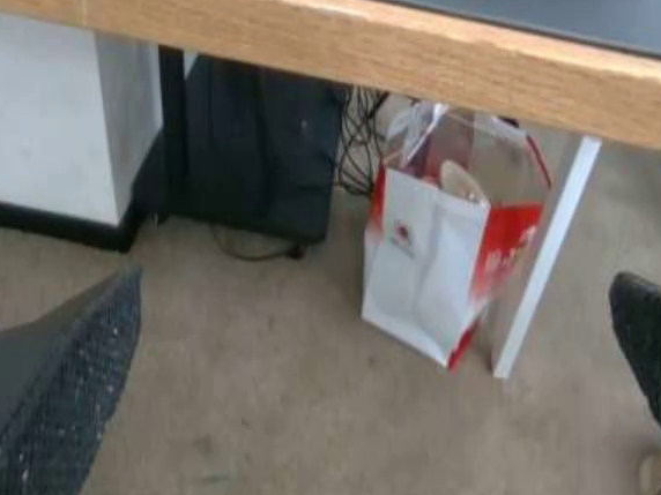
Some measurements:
Q1. Report the depth value at the point at column 410, row 19. I need it in millimeters. A rough figure will do.
A1. 212mm

Q2. Is distance camera to the point at column 319, row 317 smaller than 500mm? (Y/N)
A2. N

Q3. How far is the point at column 216, row 274 from me, looking through this camera? I need it in millimeters. A rough figure will do.
A3. 1179mm

Q4. If you measured from the camera, would the point at column 525, row 488 or the point at column 617, row 42 be closer?
A4. the point at column 617, row 42

